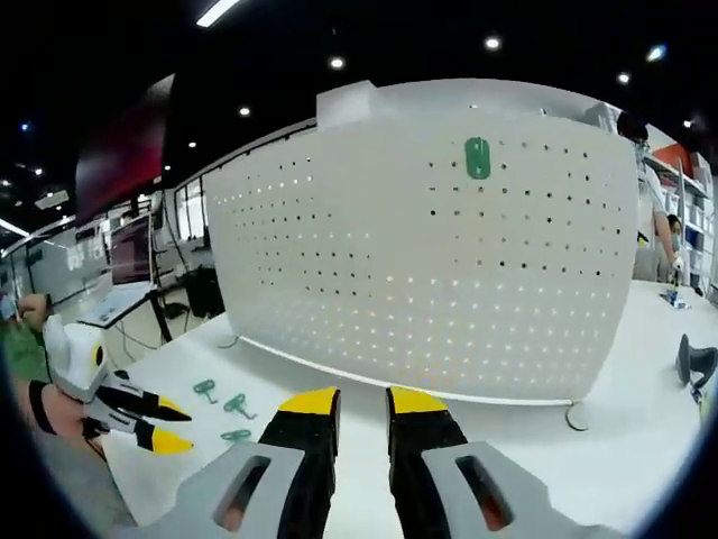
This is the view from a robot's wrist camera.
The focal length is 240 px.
the spot at pixel column 542, row 338 z distance from camera:
22.0 cm
camera depth of the spot at pixel column 356, row 180:
26.2 cm
range to the spot at pixel column 394, row 238:
26.6 cm
